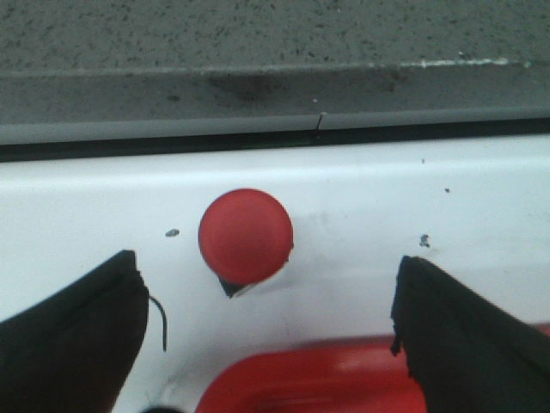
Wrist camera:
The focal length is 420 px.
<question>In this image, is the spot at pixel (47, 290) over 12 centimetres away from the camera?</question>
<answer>yep</answer>
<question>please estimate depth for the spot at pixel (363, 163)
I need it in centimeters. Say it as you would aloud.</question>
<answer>twenty-seven centimetres</answer>
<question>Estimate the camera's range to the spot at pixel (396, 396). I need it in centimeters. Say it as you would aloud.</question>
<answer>twenty-two centimetres</answer>
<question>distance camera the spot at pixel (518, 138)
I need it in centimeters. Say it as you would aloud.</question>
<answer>twenty-eight centimetres</answer>
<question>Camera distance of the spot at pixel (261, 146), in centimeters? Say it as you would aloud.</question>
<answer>twenty-seven centimetres</answer>
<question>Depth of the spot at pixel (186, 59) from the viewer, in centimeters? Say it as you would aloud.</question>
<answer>eighteen centimetres</answer>
